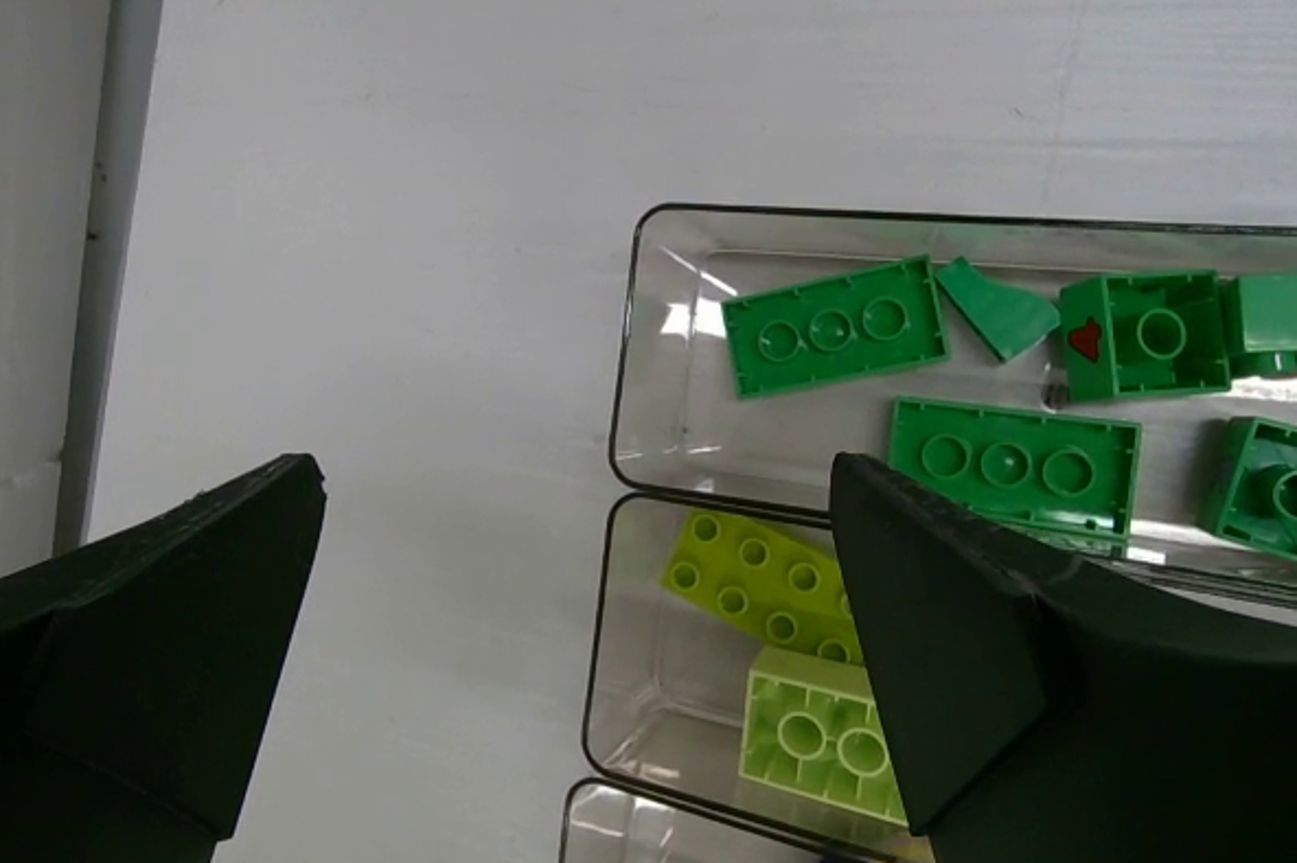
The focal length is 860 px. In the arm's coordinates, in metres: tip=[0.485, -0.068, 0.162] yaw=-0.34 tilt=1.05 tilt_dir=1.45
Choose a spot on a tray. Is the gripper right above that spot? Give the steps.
Tray: at (686, 436)
Spot straight below the gripper: (739, 472)
Error right in the image ≈ -0.017 m
Error up in the image ≈ 0.012 m
Image right, in the arm's axes = (cos(yaw), sin(yaw)) = (cos(-0.34), sin(-0.34)) = (0.943, -0.333)
Image up, in the arm's axes = (-sin(yaw), cos(yaw)) = (0.333, 0.943)
Move = error right × image right + error up × image up = -0.017 × (0.943, -0.333) + 0.012 × (0.333, 0.943) = (-0.012, 0.017) m
Target = tip + move = (0.485, -0.068) + (-0.012, 0.017) = (0.473, -0.051) m
Distance to move = √((-0.012)² + 0.017²) = 0.021 m
Lined up (within 0.02 m)? 0.021 ≥ 0.02, so no
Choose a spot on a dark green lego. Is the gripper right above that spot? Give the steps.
Dark green lego: at (855, 323)
Spot straight below the gripper: (739, 472)
Error right in the image ≈ 0.040 m
Error up in the image ≈ 0.044 m
Image right, in the arm's axes = (cos(yaw), sin(yaw)) = (cos(-0.34), sin(-0.34)) = (0.943, -0.333)
Image up, in the arm's axes = (-sin(yaw), cos(yaw)) = (0.333, 0.943)
Move = error right × image right + error up × image up = 0.040 × (0.943, -0.333) + 0.044 × (0.333, 0.943) = (0.052, 0.028) m
Target = tip + move = (0.485, -0.068) + (0.052, 0.028) = (0.537, -0.040) m
Distance to move = √(0.052² + 0.028²) = 0.059 m
Lined up (within 0.02 m)? 0.059 ≥ 0.02, so no
